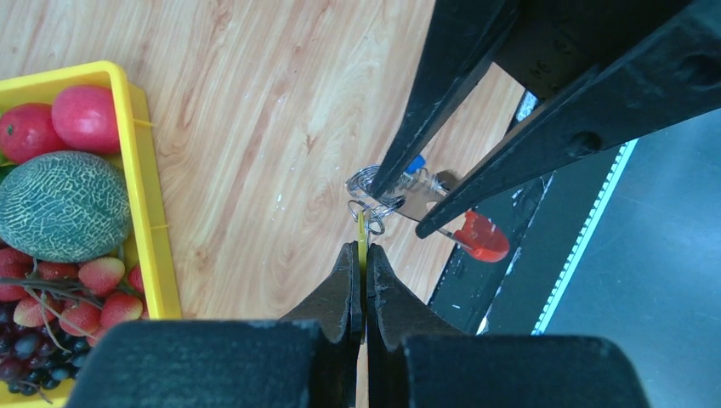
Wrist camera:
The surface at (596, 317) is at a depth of 41.1 cm.
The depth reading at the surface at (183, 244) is 45.6 cm.
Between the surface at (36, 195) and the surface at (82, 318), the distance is 14.0 cm.
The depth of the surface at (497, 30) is 10.9 cm.
